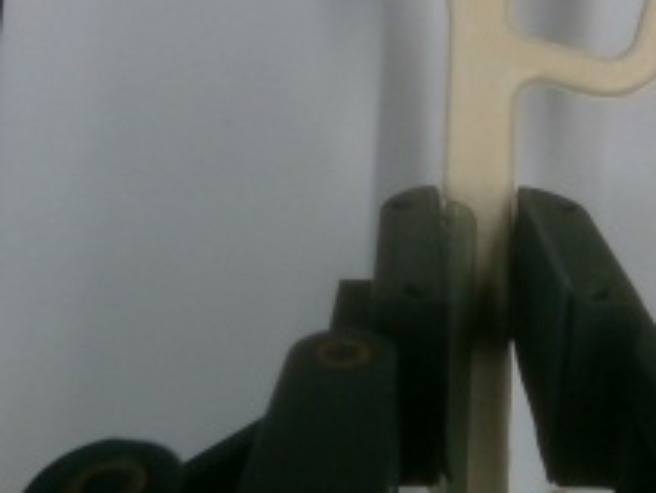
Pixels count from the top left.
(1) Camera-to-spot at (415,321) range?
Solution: 7.6 cm
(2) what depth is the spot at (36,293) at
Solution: 16.5 cm
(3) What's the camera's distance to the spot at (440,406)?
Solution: 7.7 cm
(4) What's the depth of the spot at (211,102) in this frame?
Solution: 15.7 cm
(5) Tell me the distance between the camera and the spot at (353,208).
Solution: 15.4 cm
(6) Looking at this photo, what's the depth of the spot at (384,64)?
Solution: 15.1 cm
